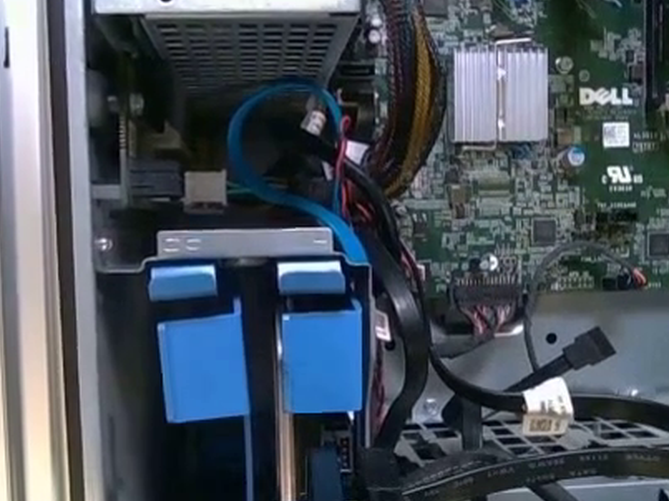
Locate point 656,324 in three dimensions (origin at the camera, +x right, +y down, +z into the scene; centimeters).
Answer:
(16.2, 3.8, 33.8)

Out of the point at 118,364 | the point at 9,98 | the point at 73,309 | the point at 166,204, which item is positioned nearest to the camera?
the point at 73,309

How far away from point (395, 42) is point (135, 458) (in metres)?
0.163

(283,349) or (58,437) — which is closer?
(283,349)

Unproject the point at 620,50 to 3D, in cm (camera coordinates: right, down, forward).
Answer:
(13.4, -9.4, 31.8)

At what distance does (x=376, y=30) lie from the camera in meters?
0.293

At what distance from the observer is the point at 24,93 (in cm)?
30.4

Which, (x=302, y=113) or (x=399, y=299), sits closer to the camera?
(x=399, y=299)

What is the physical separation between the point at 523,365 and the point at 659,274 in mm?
79

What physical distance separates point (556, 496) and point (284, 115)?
0.552 ft

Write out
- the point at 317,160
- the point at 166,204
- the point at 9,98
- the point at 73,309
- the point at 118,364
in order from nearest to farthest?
the point at 73,309
the point at 118,364
the point at 166,204
the point at 317,160
the point at 9,98

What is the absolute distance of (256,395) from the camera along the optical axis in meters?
0.177

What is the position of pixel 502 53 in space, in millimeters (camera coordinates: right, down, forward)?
(76, -89, 305)

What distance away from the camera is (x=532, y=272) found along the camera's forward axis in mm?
316

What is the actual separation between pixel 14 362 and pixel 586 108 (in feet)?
0.978

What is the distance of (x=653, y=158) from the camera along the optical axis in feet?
1.057

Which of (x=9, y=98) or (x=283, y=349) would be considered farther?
(x=9, y=98)

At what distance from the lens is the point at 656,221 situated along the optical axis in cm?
32.4

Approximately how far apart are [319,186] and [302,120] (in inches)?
0.99

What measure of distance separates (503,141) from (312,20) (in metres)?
0.169

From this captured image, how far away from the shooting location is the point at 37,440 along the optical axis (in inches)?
12.09

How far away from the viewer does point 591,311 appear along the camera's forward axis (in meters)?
0.332

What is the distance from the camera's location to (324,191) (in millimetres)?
229
